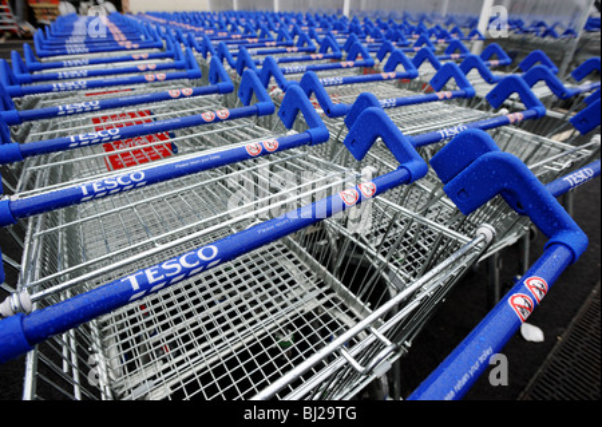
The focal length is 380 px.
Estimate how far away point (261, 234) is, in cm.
40.5
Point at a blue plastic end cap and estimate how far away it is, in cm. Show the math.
Position in the image: (462, 153)
Edges: (435, 172), (488, 135)
Size in pixels = sqrt((488 - 435)^2 + (172 - 135)^2) = 65 px
Physical size: about 8.3 cm
Distance = focal length * physical size / size in pixels = 380 * 8.3 / 65 = 48.5 cm
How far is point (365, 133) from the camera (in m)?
0.549
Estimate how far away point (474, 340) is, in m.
0.334
